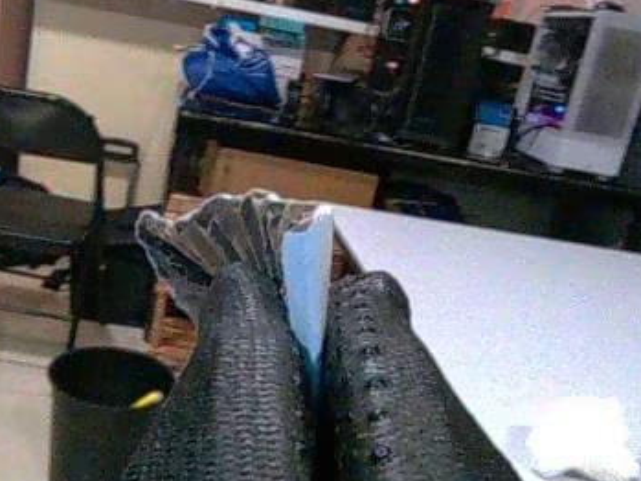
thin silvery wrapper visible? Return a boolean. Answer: true
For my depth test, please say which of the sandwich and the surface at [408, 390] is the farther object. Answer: I can't find the sandwich in this picture.
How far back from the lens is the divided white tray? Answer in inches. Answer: I can't see the divided white tray here.
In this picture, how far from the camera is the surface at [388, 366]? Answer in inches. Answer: I'd estimate 2.9 inches.
